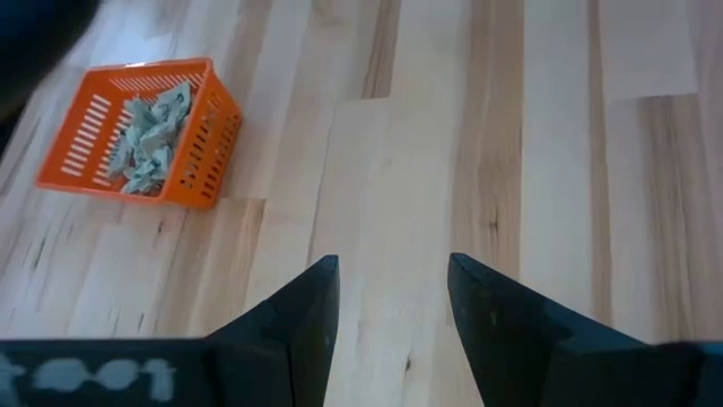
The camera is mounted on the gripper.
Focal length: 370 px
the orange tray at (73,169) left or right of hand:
left
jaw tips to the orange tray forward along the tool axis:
20.9 cm
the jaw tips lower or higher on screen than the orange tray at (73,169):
lower
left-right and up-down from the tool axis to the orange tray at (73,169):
left 26.3 cm, down 2.1 cm
